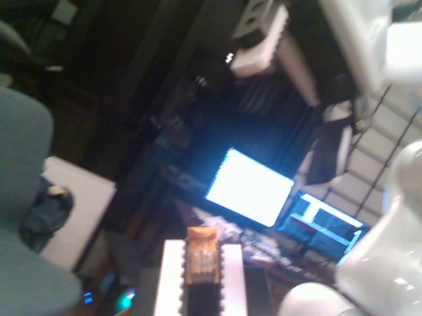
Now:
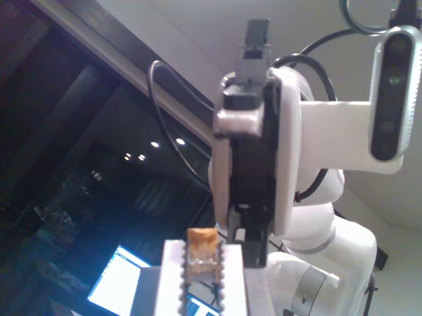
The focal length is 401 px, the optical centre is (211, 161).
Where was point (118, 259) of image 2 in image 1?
[229, 161]
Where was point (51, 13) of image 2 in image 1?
out of view
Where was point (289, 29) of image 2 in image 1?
out of view
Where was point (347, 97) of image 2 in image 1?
out of view
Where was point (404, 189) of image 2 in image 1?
out of view
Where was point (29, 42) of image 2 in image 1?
out of view
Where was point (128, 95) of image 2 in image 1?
out of view
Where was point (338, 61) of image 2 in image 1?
out of view
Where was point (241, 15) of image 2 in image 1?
out of view
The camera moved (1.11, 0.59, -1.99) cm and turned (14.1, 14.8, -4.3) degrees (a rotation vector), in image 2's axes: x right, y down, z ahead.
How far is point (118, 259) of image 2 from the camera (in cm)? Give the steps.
Match in image 1: (229, 161)
Lens distortion: small
With the camera's turn undone = (229, 161) rotated by (-14.1, -14.8, 4.3) degrees = (119, 261)
Disparity in y = 261 - 259 = 2 px, too small to triangulate
Depth ~ 219.6 cm
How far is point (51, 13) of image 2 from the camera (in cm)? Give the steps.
Match in image 1: out of view, so can't triangulate
Depth ~ 289.0 cm
